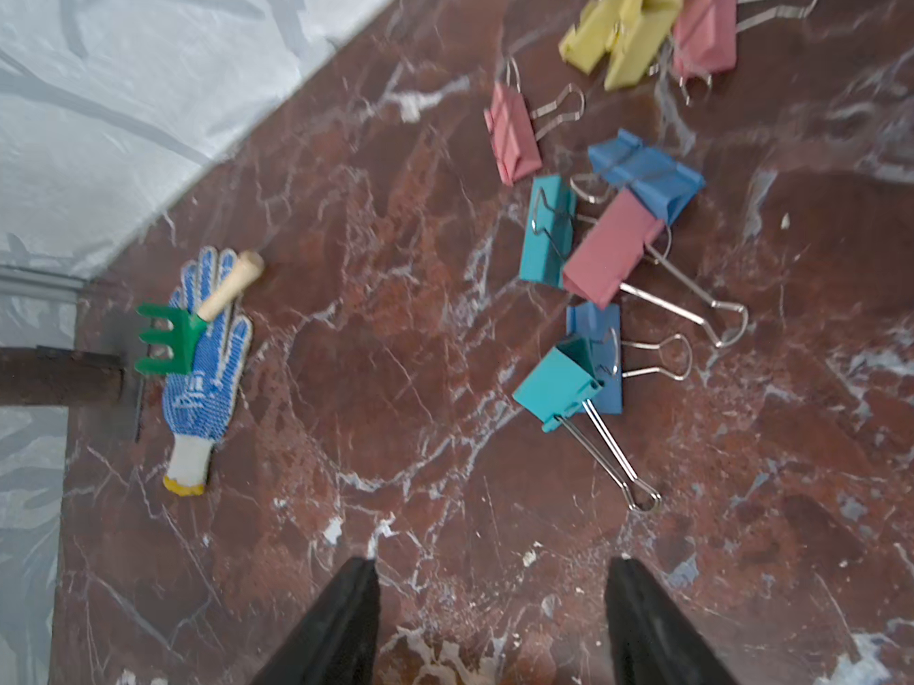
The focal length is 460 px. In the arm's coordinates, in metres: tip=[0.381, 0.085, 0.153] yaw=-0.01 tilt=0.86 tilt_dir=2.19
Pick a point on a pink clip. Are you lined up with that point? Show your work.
Pink clip: at (611, 250)
Where the gripper would land if lowered straight down: (666, 487)
Gap right in the picture ≈ -0.013 m
Gap up in the picture ≈ 0.102 m
Picture right, in the arm's axes = (cos(yaw), sin(yaw)) = (cos(-0.01), sin(-0.01)) = (1.000, -0.010)
Picture up, in the arm's axes = (-sin(yaw), cos(yaw)) = (0.010, 1.000)
Move = gap right × picture right + gap up × picture up = -0.013 × (1.000, -0.010) + 0.102 × (0.010, 1.000) = (-0.012, 0.102) m
New position = tip + move = (0.381, 0.085) + (-0.012, 0.102) = (0.369, 0.187) m
Length of the move = √((-0.012)² + 0.102²) = 0.103 m
Lined up (within 0.02 m)? 0.103 ≥ 0.02, so no
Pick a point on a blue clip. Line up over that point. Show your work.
Blue clip: at (629, 165)
Where the gripper would land if lowered straight down: (666, 487)
Gap right in the picture ≈ -0.003 m
Gap up in the picture ≈ 0.141 m
Picture right, in the arm's axes = (cos(yaw), sin(yaw)) = (cos(-0.01), sin(-0.01)) = (1.000, -0.010)
Picture up, in the arm's axes = (-sin(yaw), cos(yaw)) = (0.010, 1.000)
Move = gap right × picture right + gap up × picture up = -0.003 × (1.000, -0.010) + 0.141 × (0.010, 1.000) = (-0.002, 0.141) m
New position = tip + move = (0.381, 0.085) + (-0.002, 0.141) = (0.379, 0.226) m
Length of the move = √((-0.002)² + 0.141²) = 0.141 m
Already lined up (within 0.02 m)? 0.141 ≥ 0.02, so no
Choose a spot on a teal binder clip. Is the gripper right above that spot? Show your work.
Teal binder clip: at (561, 386)
Where the gripper would land if lowered straight down: (666, 487)
Gap right in the picture ≈ -0.037 m
Gap up in the picture ≈ 0.042 m
Picture right, in the arm's axes = (cos(yaw), sin(yaw)) = (cos(-0.01), sin(-0.01)) = (1.000, -0.010)
Picture up, in the arm's axes = (-sin(yaw), cos(yaw)) = (0.010, 1.000)
Move = gap right × picture right + gap up × picture up = -0.037 × (1.000, -0.010) + 0.042 × (0.010, 1.000) = (-0.037, 0.042) m
New position = tip + move = (0.381, 0.085) + (-0.037, 0.042) = (0.344, 0.127) m
Length of the move = √((-0.037)² + 0.042²) = 0.056 m
Lined up (within 0.02 m)? 0.056 ≥ 0.02, so no
